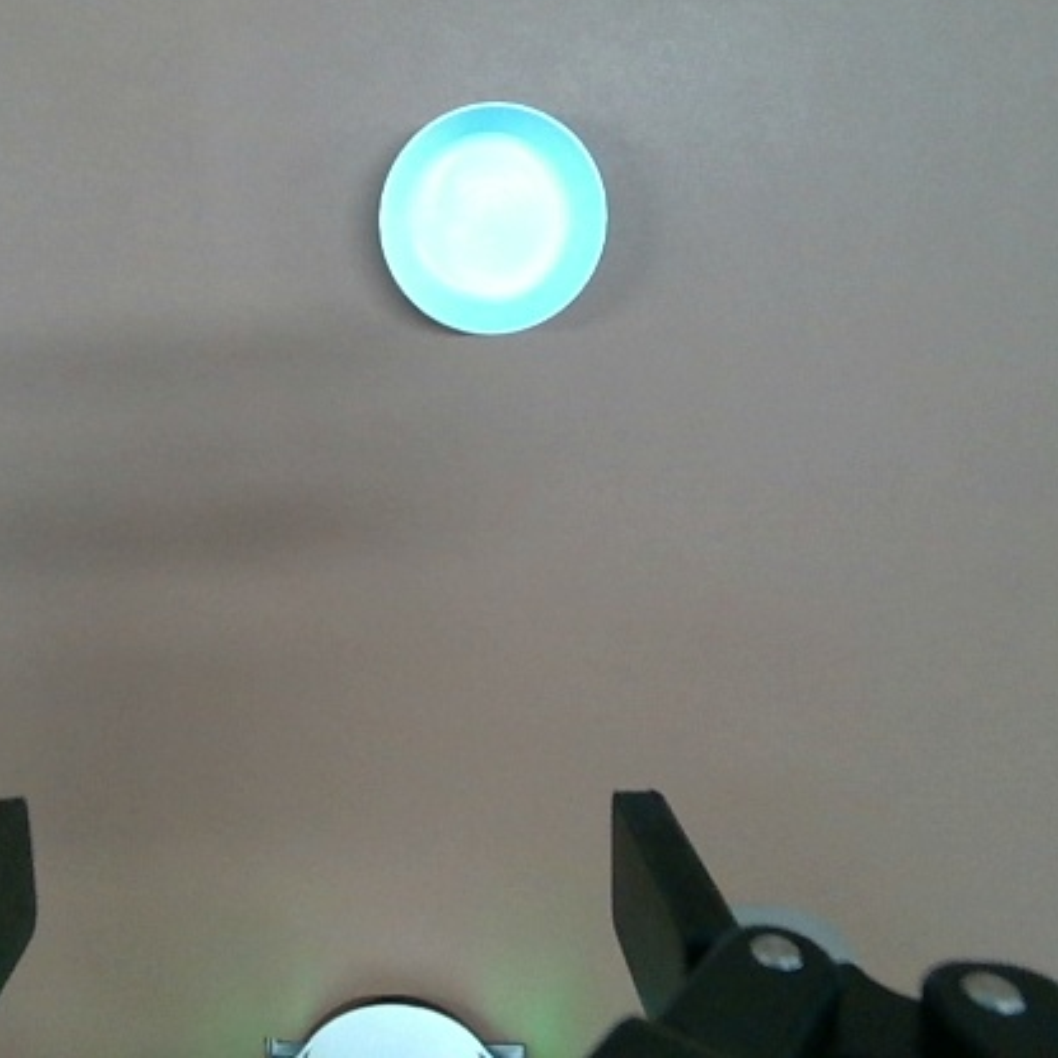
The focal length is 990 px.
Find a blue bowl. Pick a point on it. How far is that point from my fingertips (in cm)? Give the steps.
Where the fingertips would meet: at (323, 810), depth ≈ 16.4 cm
Blue bowl: at (489, 219), depth ≈ 55.5 cm
Ahead = object depth - fingertip depth = 55.5 - 16.4 = 39.1 cm
Right of the fingertips ≈ 6.8 cm
Down from the fingertips ≈ -19.0 cm
Distance = √(ahead² + right² + down²) = √(39.1² + 6.8² + (-19.0)²) = 44.0 cm
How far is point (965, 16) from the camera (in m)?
0.52
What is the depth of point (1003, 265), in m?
0.55
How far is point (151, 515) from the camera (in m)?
0.61
